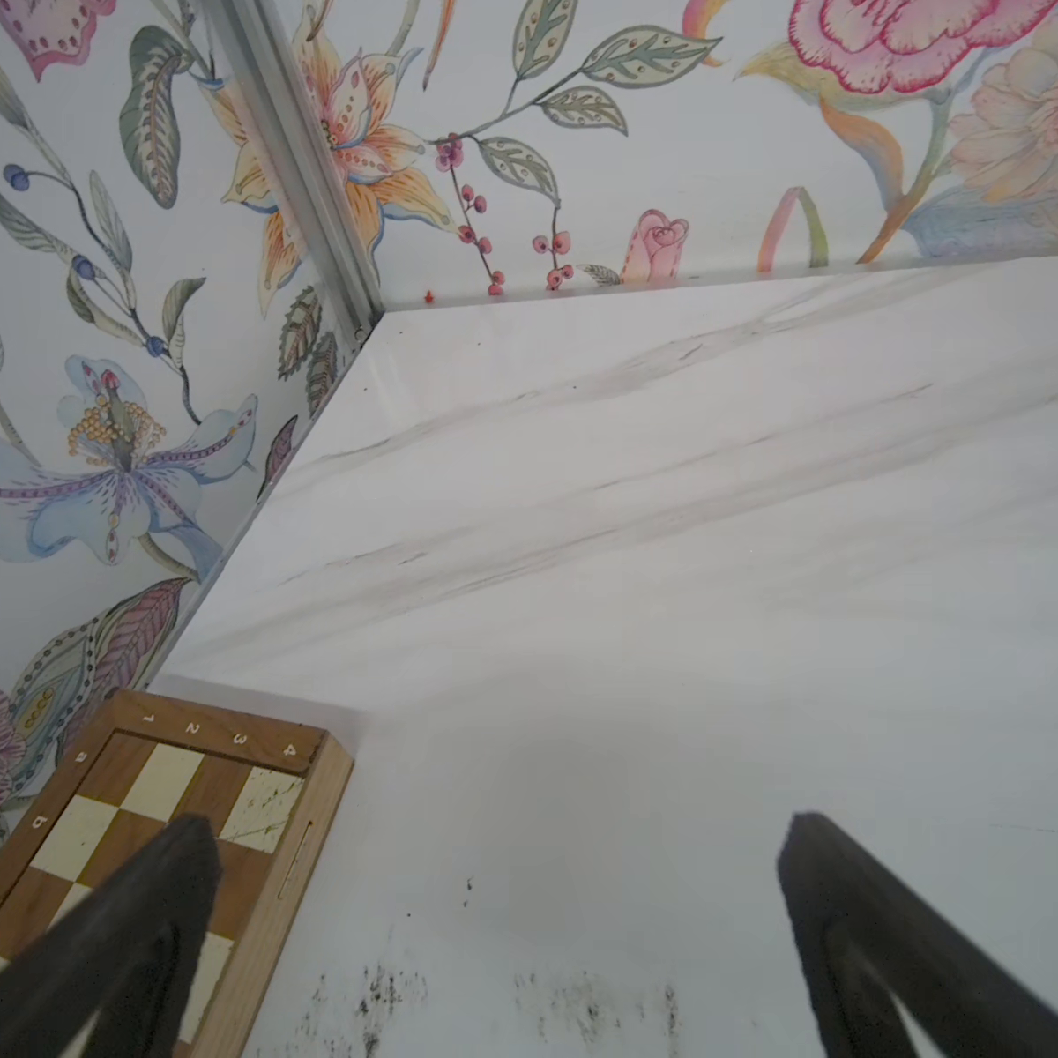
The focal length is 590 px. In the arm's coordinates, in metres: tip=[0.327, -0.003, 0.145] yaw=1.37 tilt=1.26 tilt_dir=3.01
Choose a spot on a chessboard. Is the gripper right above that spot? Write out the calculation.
Chessboard: at (175, 778)
Going straight down, the gripper lands at: (595, 1001)
Offset right in the picture ≈ -0.165 m
Offset up in the picture ≈ 0.072 m
Picture right, in the arm's axes = (cos(yaw), sin(yaw)) = (cos(1.37), sin(1.37)) = (0.199, 0.980)
Picture up, in the arm's axes = (-sin(yaw), cos(yaw)) = (-0.980, 0.199)
Move = offset right × picture right + offset up × picture up = -0.165 × (0.199, 0.980) + 0.072 × (-0.980, 0.199) = (-0.103, -0.147) m
Target = tip + move = (0.327, -0.003) + (-0.103, -0.147) = (0.224, -0.150) m
Distance to move = √((-0.103)² + (-0.147)²) = 0.179 m
Lined up (within 0.02 m)? 0.179 ≥ 0.02, so no
